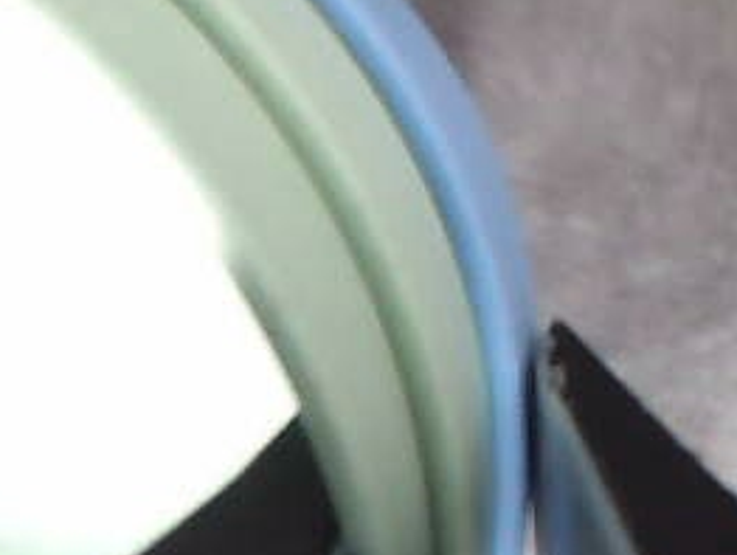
Query: How far from the camera would you say the stacked rims seen at (431, 381) is? Report lengths in cm. Reply in plain English.
Result: Roughly 10.0 cm from the viewpoint.
Query: Measure how far pixel (369, 454) and pixel (507, 29) are from each other. Report lengths in cm. Reply in plain English.
Result: About 10.5 cm, straight-line.
Query: I'd like the distance from the camera to pixel (507, 29). Report lengths in cm. Reply in plain English.
Result: Its depth is about 18.4 cm.
Query: Need depth of pixel (457, 170) from the camera. Report lengths in cm. Reply in plain English.
Result: 11.3 cm, roughly.
